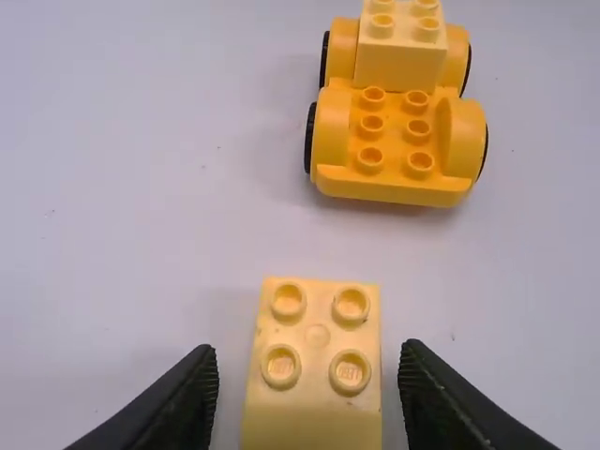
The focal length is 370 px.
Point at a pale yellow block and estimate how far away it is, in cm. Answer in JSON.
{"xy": [398, 58], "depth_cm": 13.3}
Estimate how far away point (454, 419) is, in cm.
6.3
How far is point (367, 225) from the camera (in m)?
0.13
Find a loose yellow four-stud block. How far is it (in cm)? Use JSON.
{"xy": [318, 408], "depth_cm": 8.3}
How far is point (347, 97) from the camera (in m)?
0.12
